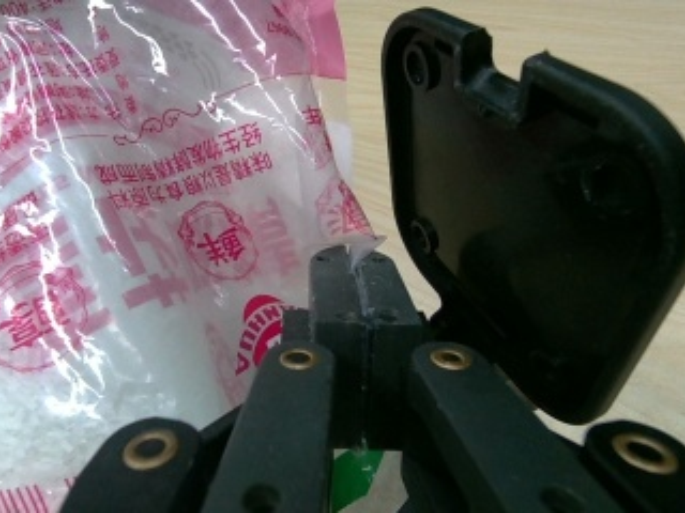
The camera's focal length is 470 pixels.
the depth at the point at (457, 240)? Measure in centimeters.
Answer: Roughly 11.9 centimeters.
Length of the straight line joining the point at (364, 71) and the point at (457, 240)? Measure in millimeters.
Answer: Roughly 329 millimeters.
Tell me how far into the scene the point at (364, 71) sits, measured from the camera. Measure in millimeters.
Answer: Roughly 407 millimeters.
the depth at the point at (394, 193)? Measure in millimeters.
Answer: Roughly 133 millimeters.
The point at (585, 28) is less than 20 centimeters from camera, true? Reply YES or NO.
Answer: NO.
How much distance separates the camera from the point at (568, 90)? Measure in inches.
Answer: Roughly 2.5 inches.
